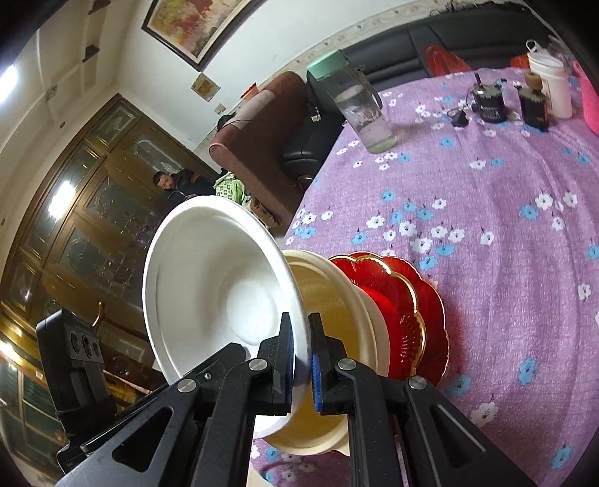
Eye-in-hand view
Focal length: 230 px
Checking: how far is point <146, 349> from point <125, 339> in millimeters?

352 mm

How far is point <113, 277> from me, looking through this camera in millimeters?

2199 mm

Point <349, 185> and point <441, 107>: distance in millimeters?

279 mm

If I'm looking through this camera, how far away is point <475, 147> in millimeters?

238 mm

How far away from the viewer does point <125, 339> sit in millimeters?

2362 mm

